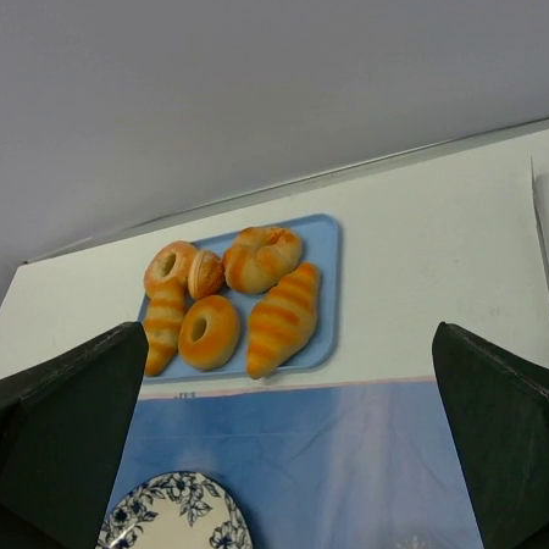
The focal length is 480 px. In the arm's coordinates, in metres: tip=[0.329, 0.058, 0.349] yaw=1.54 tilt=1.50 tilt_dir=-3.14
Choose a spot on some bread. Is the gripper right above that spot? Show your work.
Bread: at (283, 321)
Where the gripper would land: (465, 513)
Offset right in the picture ≈ -0.148 m
Offset up in the picture ≈ 0.196 m
Picture right, in the arm's axes = (cos(yaw), sin(yaw)) = (cos(1.54), sin(1.54)) = (0.031, 1.000)
Picture up, in the arm's axes = (-sin(yaw), cos(yaw)) = (-1.000, 0.031)
Move = offset right × picture right + offset up × picture up = -0.148 × (0.031, 1.000) + 0.196 × (-1.000, 0.031) = (-0.201, -0.142) m
Target = tip + move = (0.329, 0.058) + (-0.201, -0.142) = (0.128, -0.084) m
Distance to move = √((-0.201)² + (-0.142)²) = 0.246 m
Lined up (within 0.02 m)? 0.246 ≥ 0.02, so no
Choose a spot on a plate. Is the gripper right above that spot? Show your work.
Plate: at (177, 516)
Where the gripper would land: (465, 513)
Offset right in the picture ≈ -0.292 m
Offset up in the picture ≈ 0.015 m
Picture right, in the arm's axes = (cos(yaw), sin(yaw)) = (cos(1.54), sin(1.54)) = (0.031, 1.000)
Picture up, in the arm's axes = (-sin(yaw), cos(yaw)) = (-1.000, 0.031)
Move = offset right × picture right + offset up × picture up = -0.292 × (0.031, 1.000) + 0.015 × (-1.000, 0.031) = (-0.024, -0.292) m
Target = tip + move = (0.329, 0.058) + (-0.024, -0.292) = (0.305, -0.234) m
Distance to move = √((-0.024)² + (-0.292)²) = 0.293 m
Lined up (within 0.02 m)? 0.293 ≥ 0.02, so no
